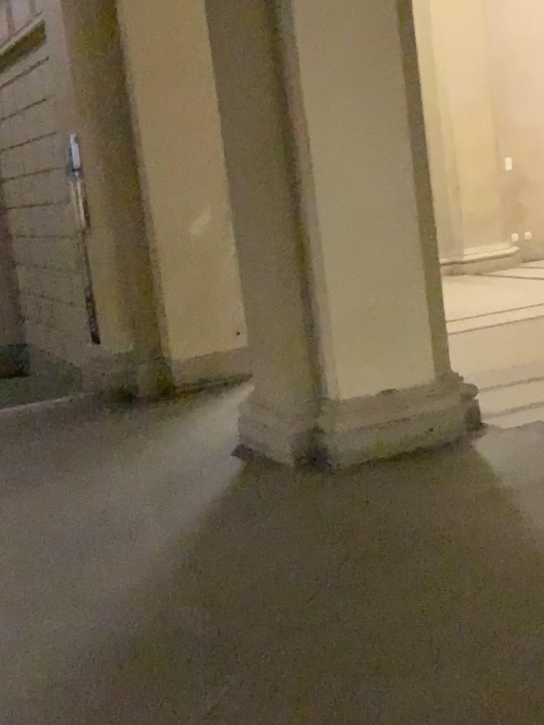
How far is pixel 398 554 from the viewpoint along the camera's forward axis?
4.30m

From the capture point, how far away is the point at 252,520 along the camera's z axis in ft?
16.1

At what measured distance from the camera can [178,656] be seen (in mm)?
3650

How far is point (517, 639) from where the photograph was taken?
3468 mm

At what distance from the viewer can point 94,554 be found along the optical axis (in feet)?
15.6

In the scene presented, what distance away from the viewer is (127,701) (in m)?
3.38

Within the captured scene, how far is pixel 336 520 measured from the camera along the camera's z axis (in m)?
4.76

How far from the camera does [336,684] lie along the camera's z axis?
332 cm
